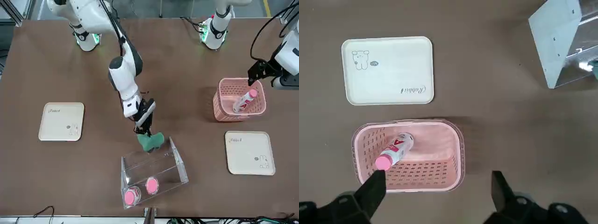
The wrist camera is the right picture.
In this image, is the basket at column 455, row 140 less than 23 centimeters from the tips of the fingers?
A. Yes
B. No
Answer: B.
